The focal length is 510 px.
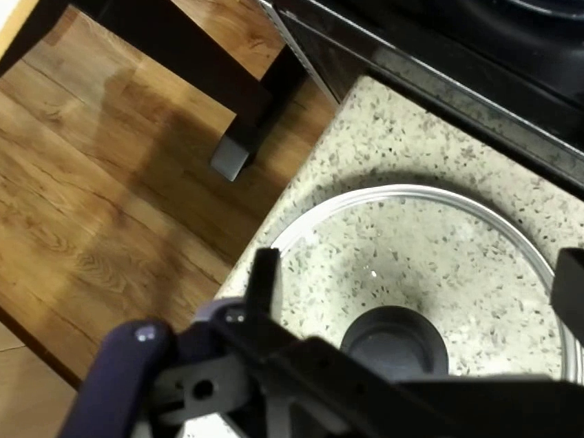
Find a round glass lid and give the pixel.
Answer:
(434,242)

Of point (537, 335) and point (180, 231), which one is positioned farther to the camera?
point (180, 231)

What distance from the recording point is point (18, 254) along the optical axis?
1.452 m

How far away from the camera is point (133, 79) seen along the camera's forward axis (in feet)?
4.541

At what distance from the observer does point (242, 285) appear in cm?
32.6

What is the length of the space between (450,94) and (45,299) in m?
1.408

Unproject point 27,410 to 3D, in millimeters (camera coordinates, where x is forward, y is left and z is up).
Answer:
(1118, 562, -410)

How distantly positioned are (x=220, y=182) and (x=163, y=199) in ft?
0.543

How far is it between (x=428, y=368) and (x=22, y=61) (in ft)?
5.220

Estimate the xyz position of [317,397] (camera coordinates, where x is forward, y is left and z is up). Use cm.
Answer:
(8.3, -0.4, -3.0)

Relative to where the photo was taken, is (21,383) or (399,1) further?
(21,383)

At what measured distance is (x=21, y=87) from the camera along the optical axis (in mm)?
1490

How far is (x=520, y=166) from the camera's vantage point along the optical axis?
0.281 metres

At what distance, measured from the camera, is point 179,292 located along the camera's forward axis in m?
1.295

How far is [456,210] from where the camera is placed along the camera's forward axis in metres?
0.287

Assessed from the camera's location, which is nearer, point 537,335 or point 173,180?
point 537,335

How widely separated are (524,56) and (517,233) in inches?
3.77

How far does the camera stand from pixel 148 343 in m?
0.106
